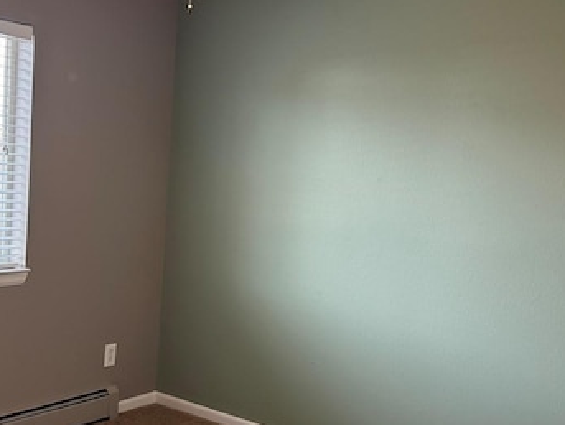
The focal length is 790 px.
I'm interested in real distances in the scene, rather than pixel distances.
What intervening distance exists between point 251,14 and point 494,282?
173cm

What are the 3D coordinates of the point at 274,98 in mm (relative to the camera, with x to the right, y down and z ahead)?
(-43, -555, 3841)

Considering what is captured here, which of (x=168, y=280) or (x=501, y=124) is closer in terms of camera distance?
(x=501, y=124)

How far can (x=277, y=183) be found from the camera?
3843mm

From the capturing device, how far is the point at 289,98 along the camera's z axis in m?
3.79

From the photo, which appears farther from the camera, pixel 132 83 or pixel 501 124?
pixel 132 83

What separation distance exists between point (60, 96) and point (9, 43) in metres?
0.33

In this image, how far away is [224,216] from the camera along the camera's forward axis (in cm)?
402

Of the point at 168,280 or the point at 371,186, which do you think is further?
the point at 168,280

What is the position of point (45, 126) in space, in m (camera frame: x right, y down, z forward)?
(-1.08, -0.39, 3.50)

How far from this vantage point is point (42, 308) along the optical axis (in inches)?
142

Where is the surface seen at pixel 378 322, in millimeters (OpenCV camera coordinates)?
(424, 492, 3561)

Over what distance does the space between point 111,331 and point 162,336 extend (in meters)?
0.37

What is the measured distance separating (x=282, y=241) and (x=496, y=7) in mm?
1413

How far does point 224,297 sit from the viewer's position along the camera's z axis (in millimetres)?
4035

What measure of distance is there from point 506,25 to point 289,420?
6.71 ft

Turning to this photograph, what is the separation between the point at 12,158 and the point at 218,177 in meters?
1.06

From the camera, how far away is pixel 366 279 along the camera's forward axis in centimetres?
359

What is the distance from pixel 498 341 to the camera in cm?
327

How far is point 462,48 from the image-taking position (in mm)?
3327

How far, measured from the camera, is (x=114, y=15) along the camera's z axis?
12.4 ft
